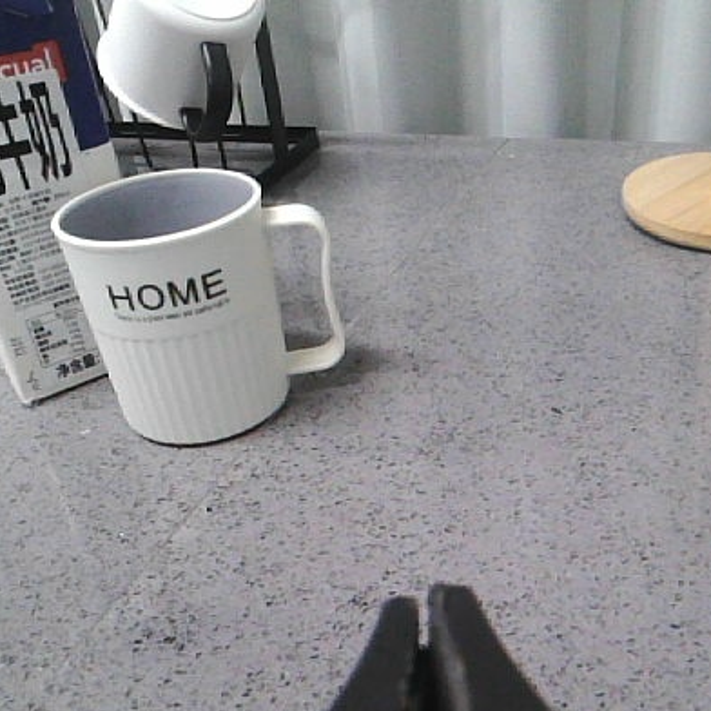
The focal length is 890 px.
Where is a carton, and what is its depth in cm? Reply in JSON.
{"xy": [4, 202], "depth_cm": 36.3}
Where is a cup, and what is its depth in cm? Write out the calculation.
Pixel: (193, 309)
Edge pixels: (167, 171), (263, 421)
Apparent size = sqrt((263 - 167)^2 + (421 - 171)^2) = 268 px
Physical size ≈ 11.1 cm
Depth = focal length * physical size / apparent size = 890 * 11.1 / 268 = 36.9 cm
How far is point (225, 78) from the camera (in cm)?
47.7
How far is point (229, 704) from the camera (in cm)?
26.2
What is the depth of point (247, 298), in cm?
34.7
